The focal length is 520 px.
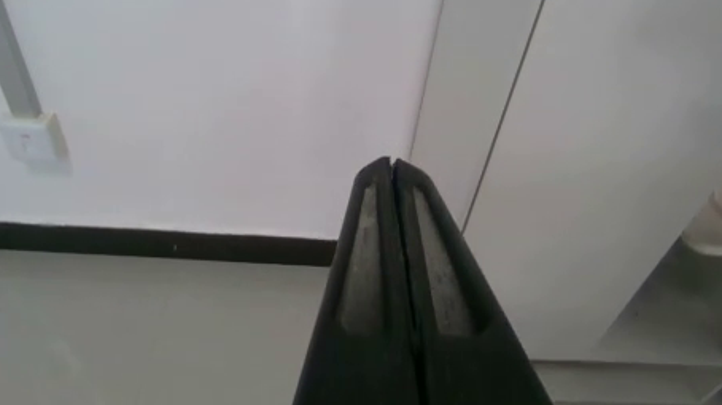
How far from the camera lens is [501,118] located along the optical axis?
0.442m

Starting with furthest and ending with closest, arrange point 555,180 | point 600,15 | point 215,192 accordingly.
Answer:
point 215,192 > point 555,180 > point 600,15

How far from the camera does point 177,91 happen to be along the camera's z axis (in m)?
0.706

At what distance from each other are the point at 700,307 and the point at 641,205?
421 mm

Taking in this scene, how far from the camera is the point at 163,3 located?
63.0 cm

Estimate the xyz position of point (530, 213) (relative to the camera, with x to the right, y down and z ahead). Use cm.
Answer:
(16.9, 1.1, 52.2)

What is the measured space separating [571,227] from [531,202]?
6.6 centimetres

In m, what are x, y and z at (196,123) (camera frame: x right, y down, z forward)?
(-0.239, -0.115, 0.742)

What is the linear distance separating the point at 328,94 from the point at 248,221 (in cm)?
27.7

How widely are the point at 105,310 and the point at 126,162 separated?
249 millimetres

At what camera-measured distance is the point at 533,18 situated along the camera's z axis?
0.383 metres

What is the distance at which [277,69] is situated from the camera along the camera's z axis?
0.694 metres

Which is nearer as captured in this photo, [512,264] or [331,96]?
[512,264]

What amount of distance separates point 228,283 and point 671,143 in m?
0.688

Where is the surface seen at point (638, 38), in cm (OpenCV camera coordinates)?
(21.5, -12.7, 40.2)

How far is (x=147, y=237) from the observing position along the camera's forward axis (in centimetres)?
86.5

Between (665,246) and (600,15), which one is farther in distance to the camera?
(665,246)

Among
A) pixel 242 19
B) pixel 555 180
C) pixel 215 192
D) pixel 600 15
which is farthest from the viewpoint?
pixel 215 192

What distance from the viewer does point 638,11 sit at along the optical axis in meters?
0.387

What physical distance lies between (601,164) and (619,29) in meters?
0.136

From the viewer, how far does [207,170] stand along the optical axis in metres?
0.797

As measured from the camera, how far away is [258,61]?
686mm
